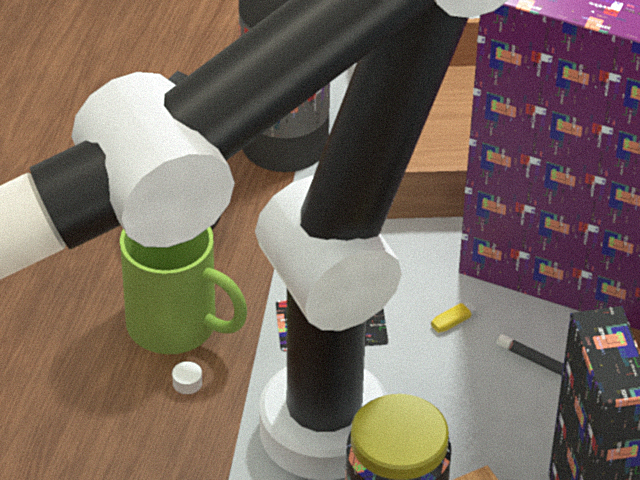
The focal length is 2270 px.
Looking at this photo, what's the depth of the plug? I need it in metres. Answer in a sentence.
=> Measured from the camera, the plug is 1.80 m away.
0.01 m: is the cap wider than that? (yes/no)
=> yes
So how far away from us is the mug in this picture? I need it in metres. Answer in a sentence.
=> In camera coordinates, the mug has a depth of 1.74 m.
